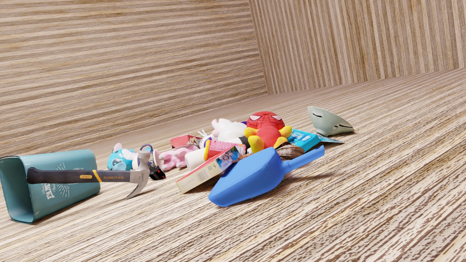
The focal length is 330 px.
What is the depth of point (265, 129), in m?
1.012
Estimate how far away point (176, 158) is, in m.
1.190
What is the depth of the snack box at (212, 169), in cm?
91.8
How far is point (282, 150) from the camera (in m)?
0.920
